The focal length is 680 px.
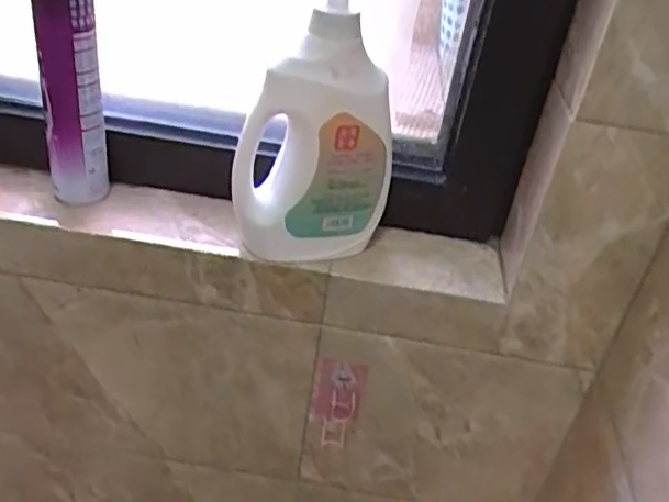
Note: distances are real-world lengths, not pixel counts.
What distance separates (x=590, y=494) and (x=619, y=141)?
16.05 inches

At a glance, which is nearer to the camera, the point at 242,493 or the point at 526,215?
the point at 526,215

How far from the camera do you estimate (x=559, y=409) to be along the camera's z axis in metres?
0.856

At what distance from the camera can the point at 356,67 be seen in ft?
2.212

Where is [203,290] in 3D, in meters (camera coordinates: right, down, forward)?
(-0.153, 0.046, 0.789)

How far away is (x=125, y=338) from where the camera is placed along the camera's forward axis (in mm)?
857

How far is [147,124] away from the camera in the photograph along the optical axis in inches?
32.76

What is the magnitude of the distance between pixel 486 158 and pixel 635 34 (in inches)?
9.56

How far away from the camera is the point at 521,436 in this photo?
891mm

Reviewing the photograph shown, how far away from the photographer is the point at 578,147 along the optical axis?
0.664 metres

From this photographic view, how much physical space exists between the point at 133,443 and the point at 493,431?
505mm

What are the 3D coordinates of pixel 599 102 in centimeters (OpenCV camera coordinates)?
(24.9, -13.9, 63.8)

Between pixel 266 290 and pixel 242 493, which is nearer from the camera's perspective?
pixel 266 290

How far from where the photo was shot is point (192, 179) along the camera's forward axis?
0.911 metres

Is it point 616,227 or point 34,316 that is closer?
point 616,227

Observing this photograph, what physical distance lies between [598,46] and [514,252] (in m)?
0.254

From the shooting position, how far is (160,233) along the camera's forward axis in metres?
0.818

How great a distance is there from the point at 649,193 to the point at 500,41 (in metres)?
0.223

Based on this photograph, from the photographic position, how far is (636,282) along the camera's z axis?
0.744 metres

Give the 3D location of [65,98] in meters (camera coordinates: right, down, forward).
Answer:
(-0.296, -0.168, 0.737)

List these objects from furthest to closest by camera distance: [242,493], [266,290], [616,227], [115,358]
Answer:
[242,493], [115,358], [266,290], [616,227]

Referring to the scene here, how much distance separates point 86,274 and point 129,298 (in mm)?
57

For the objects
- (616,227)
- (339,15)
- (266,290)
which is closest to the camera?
(339,15)
